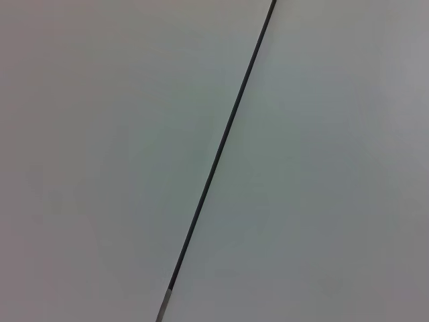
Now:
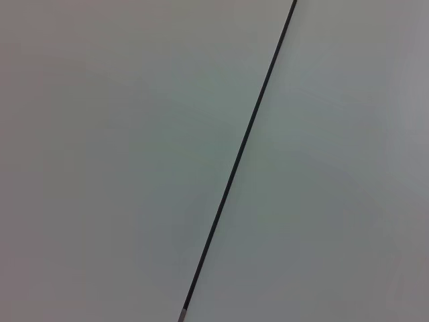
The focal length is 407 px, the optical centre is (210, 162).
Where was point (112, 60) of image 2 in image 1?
[88, 22]
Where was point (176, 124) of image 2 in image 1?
[159, 93]
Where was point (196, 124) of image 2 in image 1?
[181, 93]
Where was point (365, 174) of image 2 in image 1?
[360, 147]
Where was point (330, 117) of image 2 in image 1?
[324, 87]
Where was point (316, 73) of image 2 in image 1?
[309, 39]
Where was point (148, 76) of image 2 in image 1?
[127, 39]
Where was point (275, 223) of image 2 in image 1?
[265, 198]
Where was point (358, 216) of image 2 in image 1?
[352, 191]
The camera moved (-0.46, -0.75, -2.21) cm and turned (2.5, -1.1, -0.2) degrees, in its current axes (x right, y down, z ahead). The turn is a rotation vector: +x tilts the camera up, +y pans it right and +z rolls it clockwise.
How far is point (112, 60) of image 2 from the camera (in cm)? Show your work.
In image 1: (88, 22)
Lens distortion: small
Corrected for the turn = (88, 22) rotated by (-2.5, 1.1, 0.2) degrees = (99, 42)
Disparity in y = 42 - 60 = -18 px
Pixels from centre = 42 - 162 = -120 px
Depth = (focal length × move down - pixels from centre × move ahead) / disparity = (407 × (-0.75) - (-120) × (-2.21)) / (-18) = (-305.25 - 265.2) / (-18) = -570.45 / (-18) = 31.7 cm
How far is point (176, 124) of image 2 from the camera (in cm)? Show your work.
In image 1: (159, 93)
Lens distortion: small
Corrected for the turn = (159, 93) rotated by (-2.5, 1.1, 0.2) degrees = (167, 111)
Disparity in y = 111 - 124 = -13 px
Pixels from centre = 111 - 162 = -51 px
Depth = (focal length × move down - pixels from centre × move ahead) / disparity = (407 × (-0.75) - (-51) × (-2.21)) / (-13) = (-305.25 - 112.71) / (-13) = -417.96 / (-13) = 32.2 cm
